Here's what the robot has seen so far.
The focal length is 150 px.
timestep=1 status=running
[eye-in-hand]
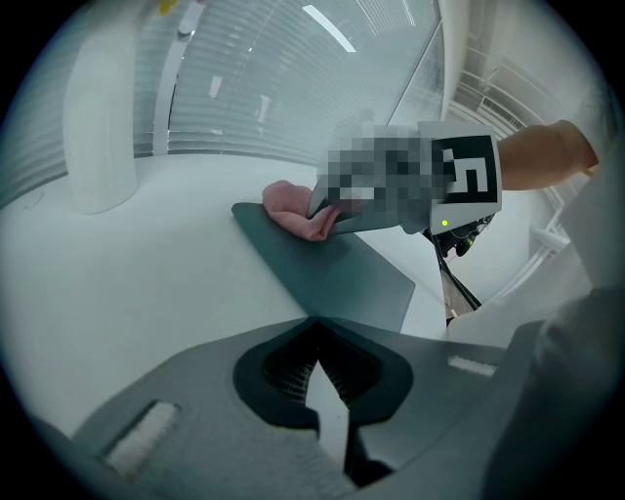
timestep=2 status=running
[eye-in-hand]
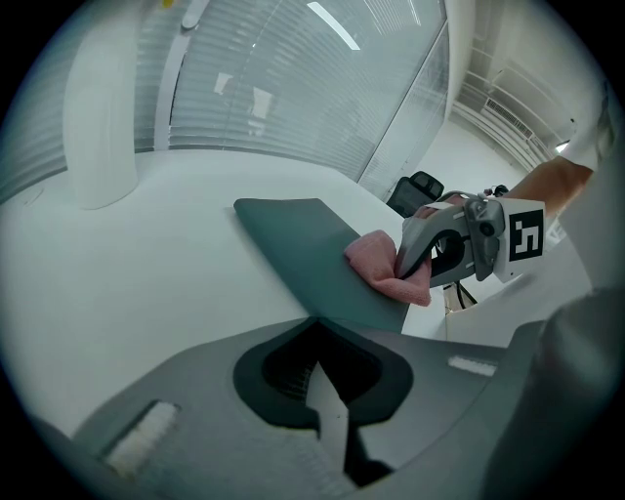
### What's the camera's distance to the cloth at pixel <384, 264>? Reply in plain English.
The distance between the lens and the cloth at pixel <384, 264> is 16.1 cm.

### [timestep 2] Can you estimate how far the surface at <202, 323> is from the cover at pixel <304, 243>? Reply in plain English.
A string stretched from the cover at pixel <304, 243> to the surface at <202, 323> would measure 12.5 cm.

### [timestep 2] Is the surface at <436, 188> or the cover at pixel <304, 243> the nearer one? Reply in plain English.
For the surface at <436, 188> versus the cover at pixel <304, 243>, closer to the camera is the cover at pixel <304, 243>.

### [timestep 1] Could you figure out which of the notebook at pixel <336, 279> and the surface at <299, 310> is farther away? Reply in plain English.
Seen from the camera, of the notebook at pixel <336, 279> and the surface at <299, 310> the further one is the notebook at pixel <336, 279>.

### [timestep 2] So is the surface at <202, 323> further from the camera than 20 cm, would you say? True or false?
False.

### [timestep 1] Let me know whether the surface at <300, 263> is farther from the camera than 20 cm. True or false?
False.

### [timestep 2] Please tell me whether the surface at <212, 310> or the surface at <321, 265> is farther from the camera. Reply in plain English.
Of the surface at <212, 310> and the surface at <321, 265>, the one with the larger depth is the surface at <321, 265>.

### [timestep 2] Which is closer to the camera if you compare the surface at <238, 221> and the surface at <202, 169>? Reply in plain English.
Comparing how far the surface at <238, 221> and the surface at <202, 169> are from the camera, the nearer is the surface at <238, 221>.

